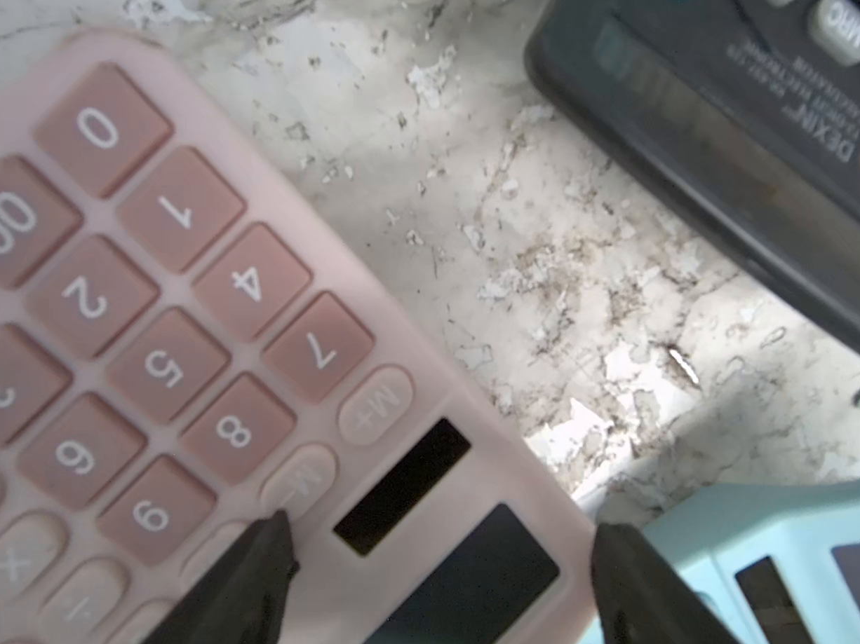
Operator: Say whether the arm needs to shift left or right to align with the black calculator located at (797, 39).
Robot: Right!
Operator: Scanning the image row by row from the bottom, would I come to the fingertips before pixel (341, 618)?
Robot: No.
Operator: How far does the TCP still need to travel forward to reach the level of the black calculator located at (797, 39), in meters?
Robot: 0.050 m or so.
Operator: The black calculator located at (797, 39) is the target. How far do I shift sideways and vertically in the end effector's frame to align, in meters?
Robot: You'd move 0.078 m to the right and 0.085 m up.
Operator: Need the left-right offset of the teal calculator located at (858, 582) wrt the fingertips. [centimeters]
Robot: Maybe 9.6 cm to the right.
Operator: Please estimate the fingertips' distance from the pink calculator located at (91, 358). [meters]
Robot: roughly 0.071 m
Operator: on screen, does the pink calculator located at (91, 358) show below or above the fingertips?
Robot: In the frame, the pink calculator located at (91, 358) is above the fingertips.
